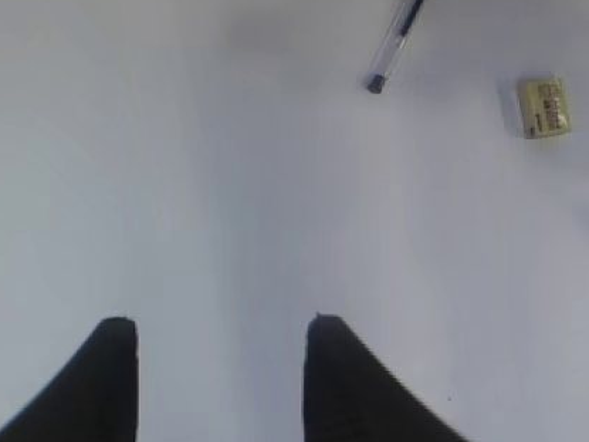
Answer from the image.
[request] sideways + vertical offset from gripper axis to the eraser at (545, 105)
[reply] right 18.6 cm, down 2.9 cm
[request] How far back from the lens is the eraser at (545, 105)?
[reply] 39.7 cm
